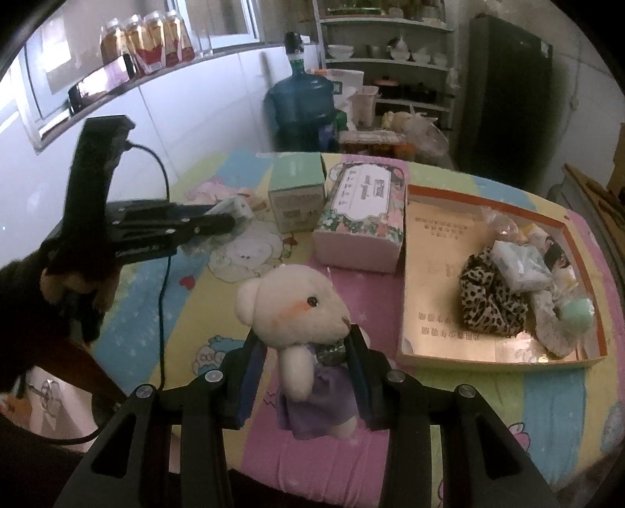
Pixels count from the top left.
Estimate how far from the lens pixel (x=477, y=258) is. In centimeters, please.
21.4 centimeters
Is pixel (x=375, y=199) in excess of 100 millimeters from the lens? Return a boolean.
true
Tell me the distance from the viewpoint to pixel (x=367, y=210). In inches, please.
8.8 inches
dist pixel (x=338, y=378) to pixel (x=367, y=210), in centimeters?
16.7 centimeters
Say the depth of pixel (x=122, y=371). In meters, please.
0.208 meters
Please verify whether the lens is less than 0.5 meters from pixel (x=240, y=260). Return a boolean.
true
